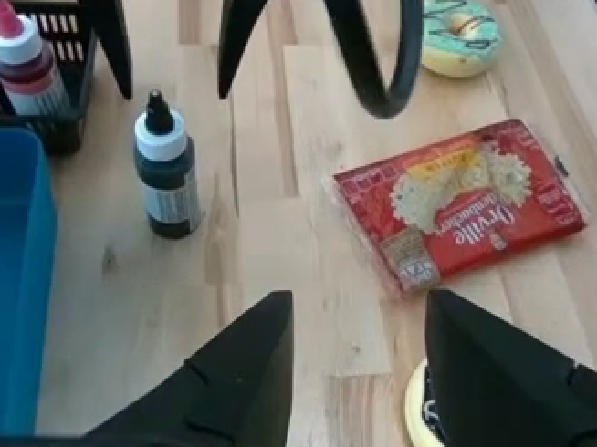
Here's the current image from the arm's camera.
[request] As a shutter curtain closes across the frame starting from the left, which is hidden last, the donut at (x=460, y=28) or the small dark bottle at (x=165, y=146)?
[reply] the donut
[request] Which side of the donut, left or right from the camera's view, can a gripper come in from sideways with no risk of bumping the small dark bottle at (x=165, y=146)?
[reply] right
